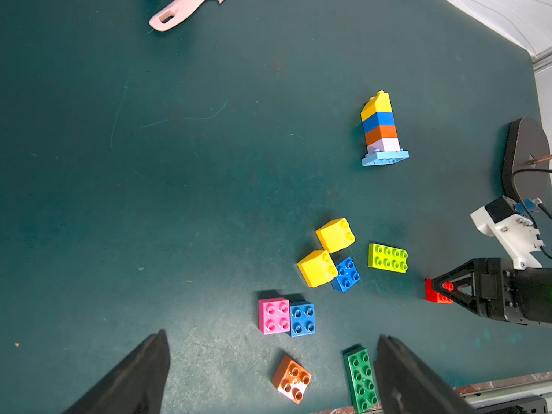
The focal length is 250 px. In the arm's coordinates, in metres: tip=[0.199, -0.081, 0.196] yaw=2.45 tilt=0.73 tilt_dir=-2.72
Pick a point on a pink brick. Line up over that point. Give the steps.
Pink brick: pixel (273, 309)
Where the gripper would land: (210, 292)
Offset right in the picture ≈ 0.067 m
Offset up in the picture ≈ -0.018 m
Picture right, in the arm's axes = (cos(yaw), sin(yaw)) = (cos(2.45), sin(2.45)) = (-0.770, 0.638)
Picture up, in the arm's axes = (-sin(yaw), cos(yaw)) = (-0.638, -0.770)
Move = offset right × picture right + offset up × picture up = 0.067 × (-0.770, 0.638) + (-0.018) × (-0.638, -0.770) = (-0.040, 0.057) m
New position = tip + move = (0.199, -0.081) + (-0.040, 0.057) = (0.159, -0.024) m
Length of the move = √((-0.040)² + 0.057²) = 0.070 m
Already lined up (within 0.02 m)? 0.070 ≥ 0.02, so no
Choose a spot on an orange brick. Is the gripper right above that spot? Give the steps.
Orange brick: pixel (290, 381)
Where the gripper would land: (210, 292)
Offset right in the picture ≈ 0.087 m
Offset up in the picture ≈ -0.090 m
Picture right, in the arm's axes = (cos(yaw), sin(yaw)) = (cos(2.45), sin(2.45)) = (-0.770, 0.638)
Picture up, in the arm's axes = (-sin(yaw), cos(yaw)) = (-0.638, -0.770)
Move = offset right × picture right + offset up × picture up = 0.087 × (-0.770, 0.638) + (-0.090) × (-0.638, -0.770) = (-0.010, 0.125) m
New position = tip + move = (0.199, -0.081) + (-0.010, 0.125) = (0.189, 0.044) m
Length of the move = √((-0.010)² + 0.125²) = 0.125 m
Lined up (within 0.02 m)? 0.125 ≥ 0.02, so no
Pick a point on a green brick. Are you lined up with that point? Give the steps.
Green brick: pixel (358, 367)
Where the gripper would land: (210, 292)
Offset right in the picture ≈ 0.186 m
Offset up in the picture ≈ -0.093 m
Picture right, in the arm's axes = (cos(yaw), sin(yaw)) = (cos(2.45), sin(2.45)) = (-0.770, 0.638)
Picture up, in the arm's axes = (-sin(yaw), cos(yaw)) = (-0.638, -0.770)
Move = offset right × picture right + offset up × picture up = 0.186 × (-0.770, 0.638) + (-0.093) × (-0.638, -0.770) = (-0.084, 0.190) m
New position = tip + move = (0.199, -0.081) + (-0.084, 0.190) = (0.115, 0.109) m
Length of the move = √((-0.084)² + 0.190²) = 0.208 m
Lined up (within 0.02 m)? 0.208 ≥ 0.02, so no
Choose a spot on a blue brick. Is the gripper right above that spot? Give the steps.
Blue brick: pixel (346, 278)
Where the gripper would land: (210, 292)
Offset right in the picture ≈ 0.165 m
Offset up in the picture ≈ 0.009 m
Picture right, in the arm's axes = (cos(yaw), sin(yaw)) = (cos(2.45), sin(2.45)) = (-0.770, 0.638)
Picture up, in the arm's axes = (-sin(yaw), cos(yaw)) = (-0.638, -0.770)
Move = offset right × picture right + offset up × picture up = 0.165 × (-0.770, 0.638) + 0.009 × (-0.638, -0.770) = (-0.133, 0.098) m
New position = tip + move = (0.199, -0.081) + (-0.133, 0.098) = (0.066, 0.017) m
Length of the move = √((-0.133)² + 0.098²) = 0.165 m
Lined up (within 0.02 m)? 0.165 ≥ 0.02, so no
